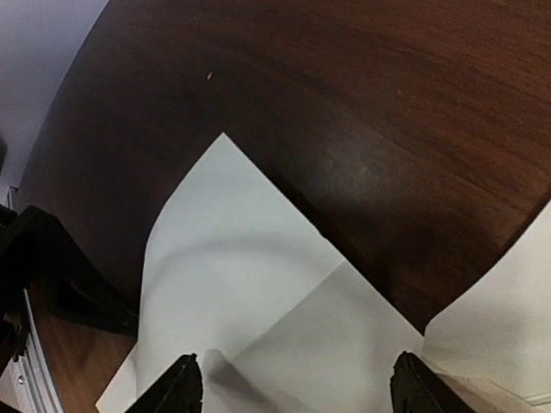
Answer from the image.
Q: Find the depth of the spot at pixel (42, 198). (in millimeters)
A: 333 millimeters
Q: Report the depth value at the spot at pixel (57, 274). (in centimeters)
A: 15.5 centimeters
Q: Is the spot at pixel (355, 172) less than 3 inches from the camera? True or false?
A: false
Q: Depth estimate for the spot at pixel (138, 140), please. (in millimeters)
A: 219 millimeters
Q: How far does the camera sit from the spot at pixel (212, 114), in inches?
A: 7.0 inches
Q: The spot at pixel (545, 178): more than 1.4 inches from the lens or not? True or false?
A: true
